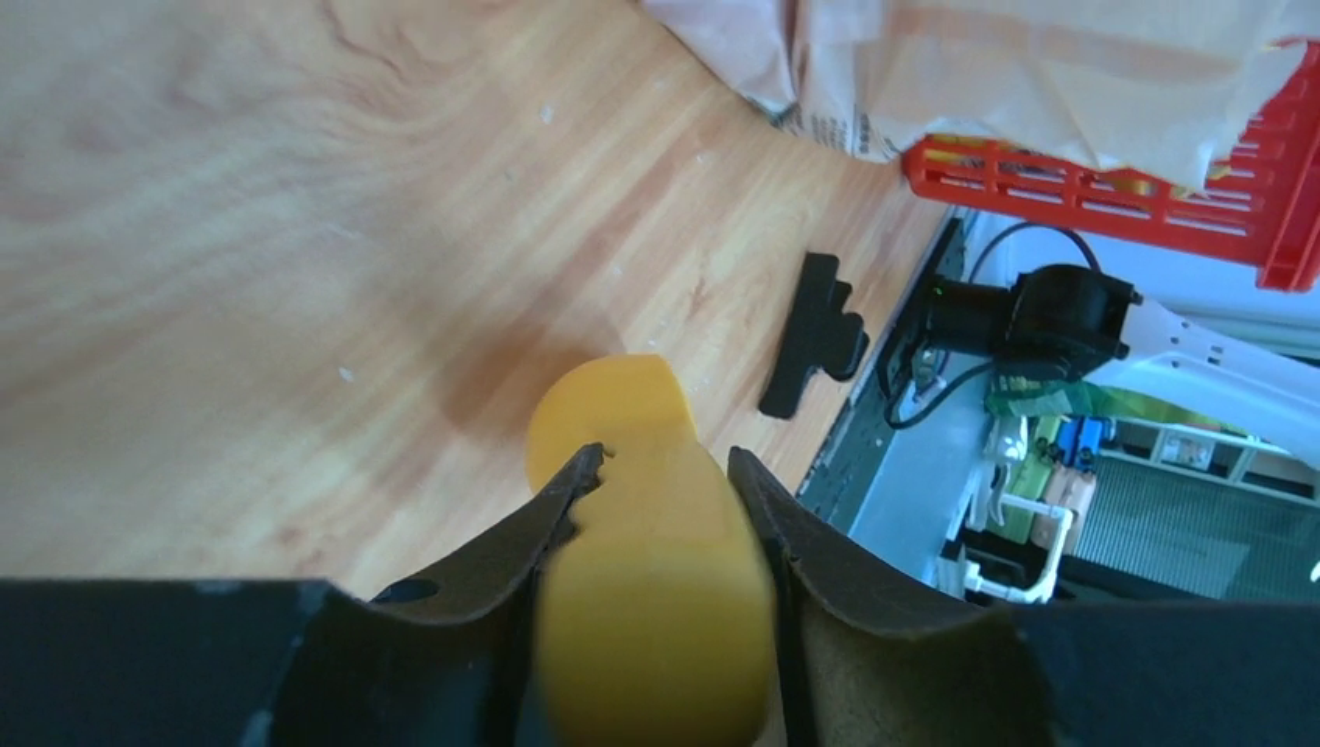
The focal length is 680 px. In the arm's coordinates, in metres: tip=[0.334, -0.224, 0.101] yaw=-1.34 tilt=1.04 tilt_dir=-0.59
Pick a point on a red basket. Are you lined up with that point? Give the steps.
Red basket: at (1249, 224)
Spot straight below the gripper: (652, 454)
Error right in the picture: about 0.396 m
Error up in the picture: about 0.049 m
Picture right, in the arm's axes = (cos(yaw), sin(yaw)) = (cos(-1.34), sin(-1.34)) = (0.229, -0.973)
Picture up, in the arm's axes = (-sin(yaw), cos(yaw)) = (0.973, 0.229)
Move = error right * picture right + error up * picture up = 0.396 * (0.229, -0.973) + 0.049 * (0.973, 0.229) = (0.138, -0.374) m
New position = tip + move = (0.334, -0.224) + (0.138, -0.374) = (0.472, -0.598) m
Length of the move = sqrt(0.138^2 + (-0.374)^2) = 0.399 m
Lined up (within 0.02 m)? 0.399 >= 0.02, so no
